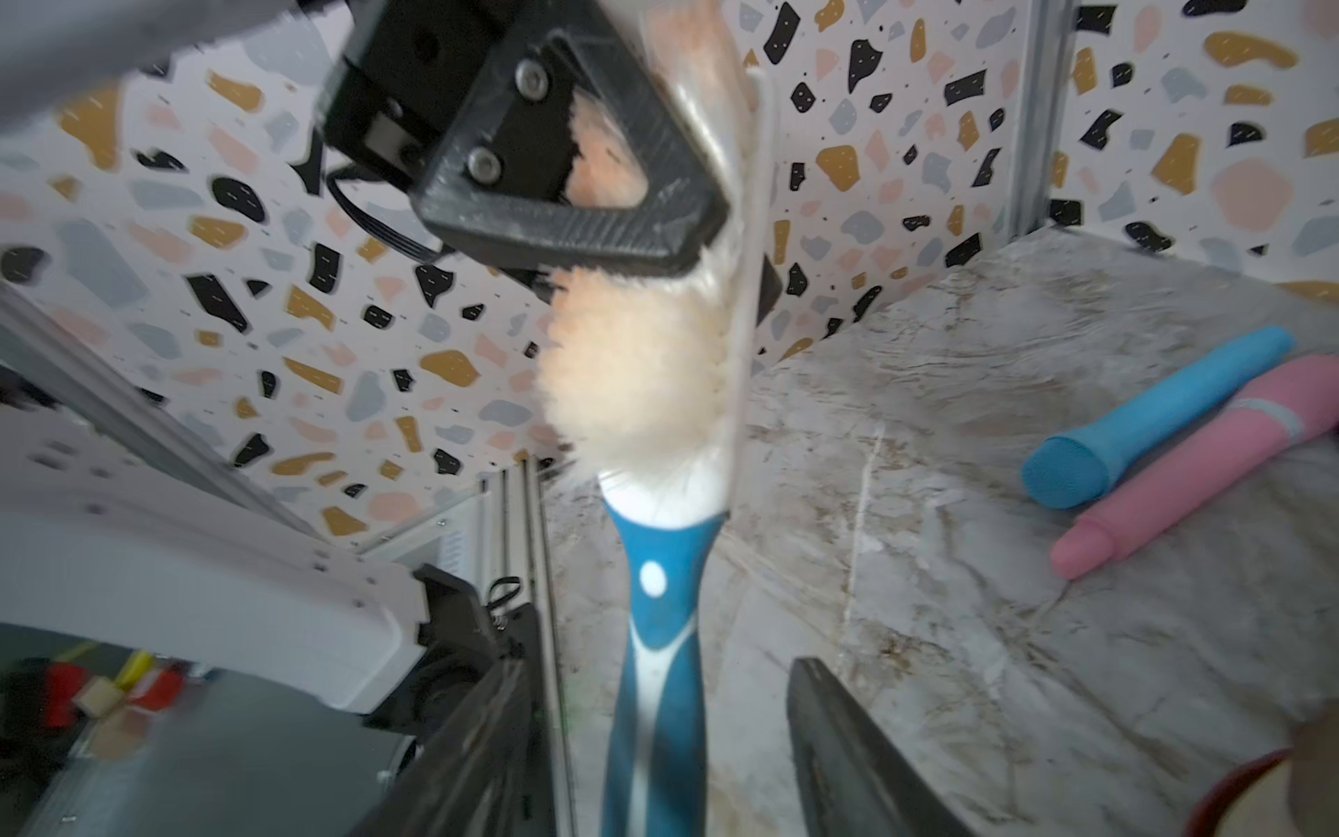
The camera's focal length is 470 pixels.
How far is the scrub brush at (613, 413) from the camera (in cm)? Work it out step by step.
Actual size ≈ 3.9 cm
Opposite edges: (544, 406), (741, 426)
Size in pixels = √((741 - 544)² + (426 - 406)²) = 198 px
Depth = focal length · actual size / size in pixels = 470 · 3.9 / 198 = 9.3 cm
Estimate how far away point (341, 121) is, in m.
0.110
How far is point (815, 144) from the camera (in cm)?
52.7
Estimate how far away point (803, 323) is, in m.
0.638
